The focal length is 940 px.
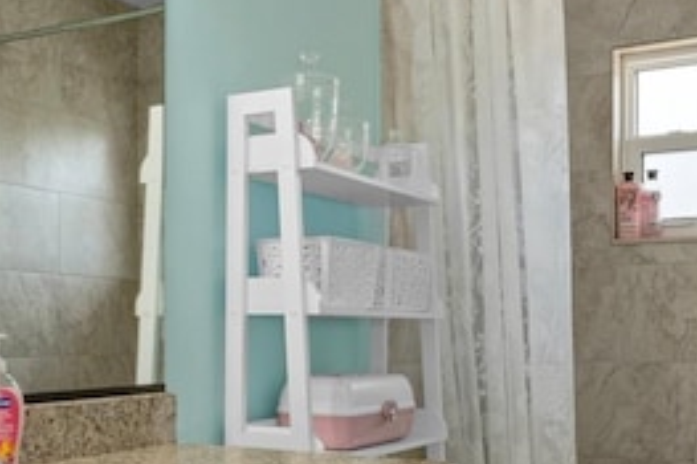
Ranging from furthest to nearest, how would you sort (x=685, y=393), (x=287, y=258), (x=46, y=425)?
(x=685, y=393), (x=287, y=258), (x=46, y=425)

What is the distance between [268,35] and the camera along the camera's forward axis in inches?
85.8

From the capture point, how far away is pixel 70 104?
1.61m

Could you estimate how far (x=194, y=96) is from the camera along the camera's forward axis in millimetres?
1906

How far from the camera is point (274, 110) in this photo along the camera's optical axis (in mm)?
1926

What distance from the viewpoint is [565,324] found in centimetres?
236

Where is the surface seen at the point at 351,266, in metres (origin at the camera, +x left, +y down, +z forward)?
(-0.01, 0.08, 1.99)

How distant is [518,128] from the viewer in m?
2.42

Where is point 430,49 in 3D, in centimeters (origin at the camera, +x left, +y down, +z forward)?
(-22, -48, 258)

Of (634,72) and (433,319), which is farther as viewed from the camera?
(634,72)

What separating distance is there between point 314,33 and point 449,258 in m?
0.67

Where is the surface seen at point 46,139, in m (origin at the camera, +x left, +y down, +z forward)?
(0.49, -0.15, 1.56)

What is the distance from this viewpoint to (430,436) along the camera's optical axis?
7.34 ft

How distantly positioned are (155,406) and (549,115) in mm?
1247

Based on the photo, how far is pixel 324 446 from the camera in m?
1.91

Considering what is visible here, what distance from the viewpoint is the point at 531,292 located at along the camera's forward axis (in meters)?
2.37

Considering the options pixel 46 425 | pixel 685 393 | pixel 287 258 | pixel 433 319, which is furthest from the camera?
pixel 685 393

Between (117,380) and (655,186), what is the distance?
7.14 feet

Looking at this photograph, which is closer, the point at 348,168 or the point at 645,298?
the point at 348,168

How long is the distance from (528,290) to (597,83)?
1.20 metres

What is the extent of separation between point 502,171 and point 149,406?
1151mm

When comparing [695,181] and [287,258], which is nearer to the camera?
[287,258]

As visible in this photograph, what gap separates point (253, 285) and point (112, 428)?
44cm
